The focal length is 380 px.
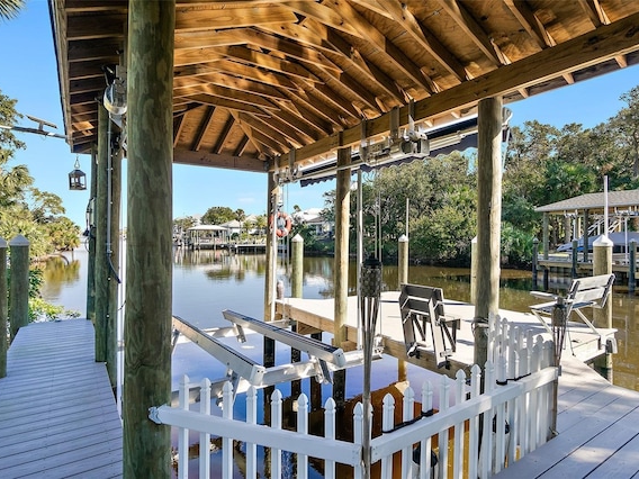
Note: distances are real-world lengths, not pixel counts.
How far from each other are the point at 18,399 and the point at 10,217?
608 inches

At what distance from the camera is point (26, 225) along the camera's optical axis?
1662 centimetres

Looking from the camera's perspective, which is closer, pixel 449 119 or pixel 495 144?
pixel 495 144

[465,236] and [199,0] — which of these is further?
[465,236]

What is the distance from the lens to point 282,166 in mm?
6809

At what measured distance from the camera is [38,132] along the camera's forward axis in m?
5.37

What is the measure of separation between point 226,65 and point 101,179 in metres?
1.86

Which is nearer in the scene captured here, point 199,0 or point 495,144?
point 199,0

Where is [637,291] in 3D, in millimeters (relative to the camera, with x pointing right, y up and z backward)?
(10691, -1757, -12261)

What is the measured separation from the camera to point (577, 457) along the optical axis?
2230 mm

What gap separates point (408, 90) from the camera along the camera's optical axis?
398cm

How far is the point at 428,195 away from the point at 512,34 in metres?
22.6

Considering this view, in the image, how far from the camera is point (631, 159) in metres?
21.9

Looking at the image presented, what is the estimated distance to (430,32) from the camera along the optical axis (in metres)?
3.06

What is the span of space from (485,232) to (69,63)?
3.85 m

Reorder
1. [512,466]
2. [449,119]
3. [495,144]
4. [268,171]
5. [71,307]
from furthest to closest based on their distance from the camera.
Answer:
[71,307], [268,171], [449,119], [495,144], [512,466]

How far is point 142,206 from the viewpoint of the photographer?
5.42 feet

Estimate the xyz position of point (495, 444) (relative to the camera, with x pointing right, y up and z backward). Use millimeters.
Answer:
(1035, -1204, -2173)

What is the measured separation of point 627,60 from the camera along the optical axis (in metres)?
2.60

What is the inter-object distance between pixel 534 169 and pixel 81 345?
84.2 ft

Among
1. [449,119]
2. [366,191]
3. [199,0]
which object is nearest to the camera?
[199,0]

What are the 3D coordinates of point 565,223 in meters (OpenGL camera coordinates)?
(15.86, 1.05, -23.69)

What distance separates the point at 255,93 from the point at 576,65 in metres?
3.25
